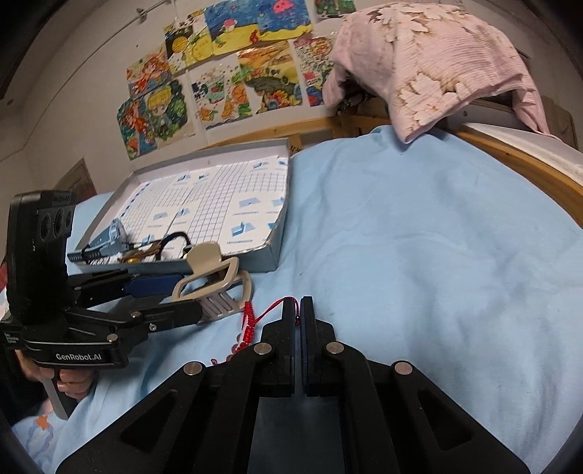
What's the z-distance of the point at (407, 73) from the camera (inches)? Number only.
8.8
Quick check: how far is the point at (372, 146) from the point at (407, 73) (inches)? Number only.
5.5
Would the point at (142, 266) be more than 3 inches from the camera in this shot? Reply YES or NO.
YES
How far away does the point at (306, 124) sit from the point where this was shot (inches)? Number only.
36.7
Is it more than 5.1 inches from the camera to the point at (372, 146)? Reply YES or NO.
YES
How far would I have to move to get from the point at (223, 430) to the point at (142, 266) in a straight line (inches)? Number only.
8.4
Quick one: depth of the point at (155, 372) (inches)? Number only.
4.6
